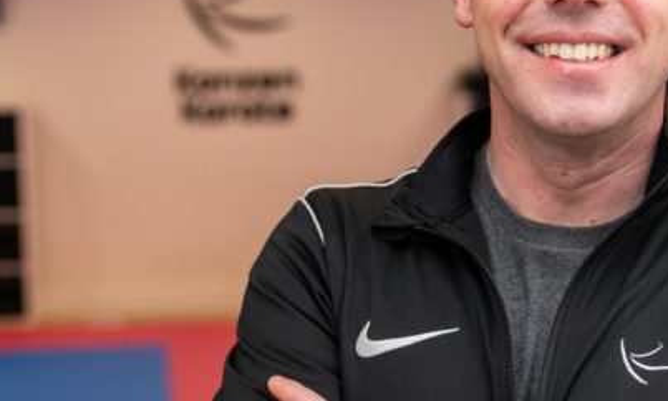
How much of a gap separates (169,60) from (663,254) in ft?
31.0

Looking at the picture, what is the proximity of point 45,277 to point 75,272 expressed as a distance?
237mm

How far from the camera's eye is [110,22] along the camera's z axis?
10.7 meters

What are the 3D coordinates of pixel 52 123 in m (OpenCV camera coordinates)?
(-2.24, -0.61, 10.74)

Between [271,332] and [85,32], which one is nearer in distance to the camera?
[271,332]

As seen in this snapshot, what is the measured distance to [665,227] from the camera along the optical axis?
155cm

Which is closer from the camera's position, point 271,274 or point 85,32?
point 271,274

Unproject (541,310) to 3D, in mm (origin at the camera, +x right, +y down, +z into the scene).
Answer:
(242, 129, 1560)

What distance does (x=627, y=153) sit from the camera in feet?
5.14

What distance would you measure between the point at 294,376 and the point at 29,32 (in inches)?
376

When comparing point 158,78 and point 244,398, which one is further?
point 158,78

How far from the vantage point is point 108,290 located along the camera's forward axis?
10.9 metres

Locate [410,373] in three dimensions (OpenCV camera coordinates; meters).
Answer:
(0.09, 0.20, 1.52)

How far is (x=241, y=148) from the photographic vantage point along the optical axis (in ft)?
35.7

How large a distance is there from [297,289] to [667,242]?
437 mm

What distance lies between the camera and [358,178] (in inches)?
436

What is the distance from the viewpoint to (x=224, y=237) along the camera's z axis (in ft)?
35.9

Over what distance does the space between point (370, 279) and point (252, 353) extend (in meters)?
0.16

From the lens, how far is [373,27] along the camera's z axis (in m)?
10.9

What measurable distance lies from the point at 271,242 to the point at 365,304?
149mm

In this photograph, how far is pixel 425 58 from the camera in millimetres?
10958
